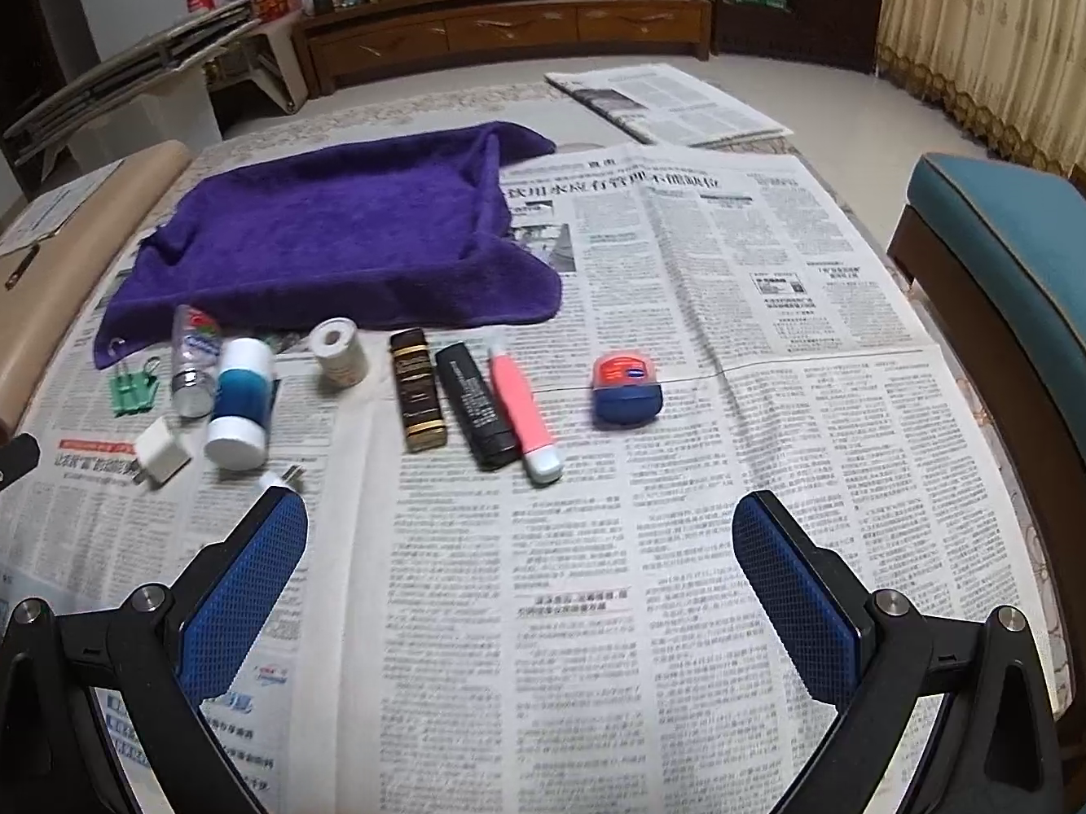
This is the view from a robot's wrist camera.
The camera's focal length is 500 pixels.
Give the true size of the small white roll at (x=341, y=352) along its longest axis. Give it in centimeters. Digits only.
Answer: 4.1
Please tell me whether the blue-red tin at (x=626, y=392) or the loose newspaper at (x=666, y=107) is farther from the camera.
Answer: loose newspaper
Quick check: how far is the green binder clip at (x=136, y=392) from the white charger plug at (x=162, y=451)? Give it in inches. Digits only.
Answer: 3.3
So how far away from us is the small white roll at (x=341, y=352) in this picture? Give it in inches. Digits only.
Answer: 10.6
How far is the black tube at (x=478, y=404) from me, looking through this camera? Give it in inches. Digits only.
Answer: 10.1
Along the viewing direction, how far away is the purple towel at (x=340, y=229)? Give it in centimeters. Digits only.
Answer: 39.2
